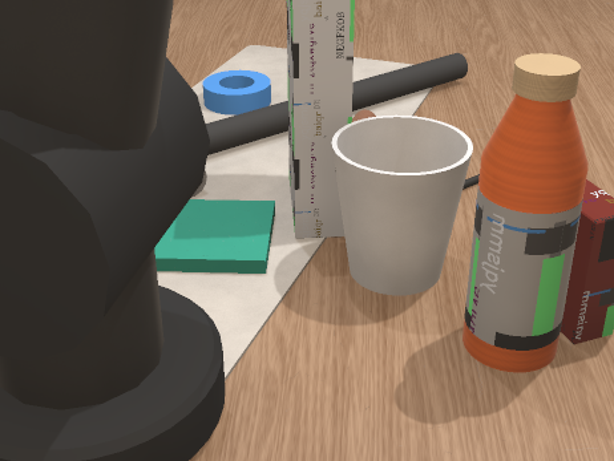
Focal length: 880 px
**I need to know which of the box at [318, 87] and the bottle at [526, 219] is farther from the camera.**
The box

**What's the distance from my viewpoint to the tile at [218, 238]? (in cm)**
57.6 cm

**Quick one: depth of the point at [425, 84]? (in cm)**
80.5 cm

